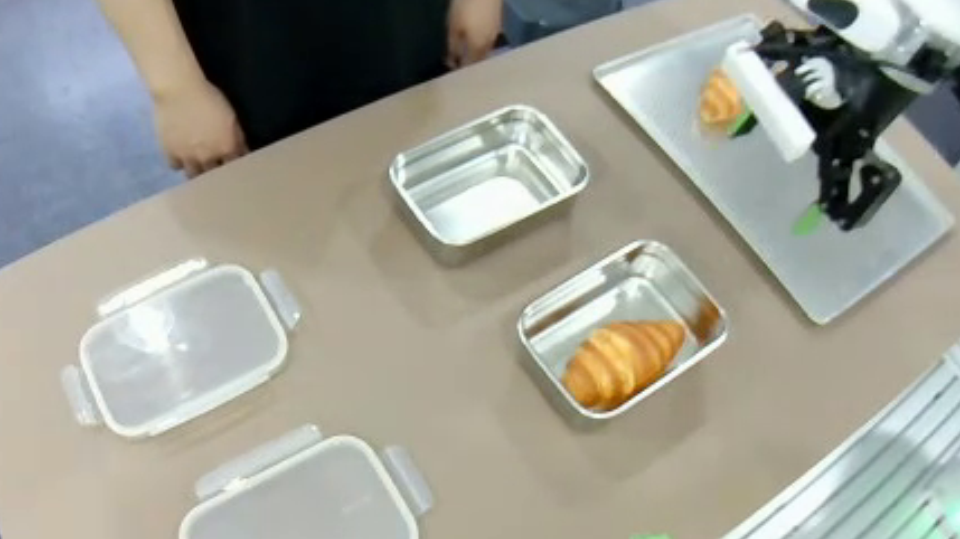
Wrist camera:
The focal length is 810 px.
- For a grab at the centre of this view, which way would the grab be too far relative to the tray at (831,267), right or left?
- left
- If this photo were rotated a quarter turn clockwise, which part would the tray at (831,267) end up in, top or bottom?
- bottom
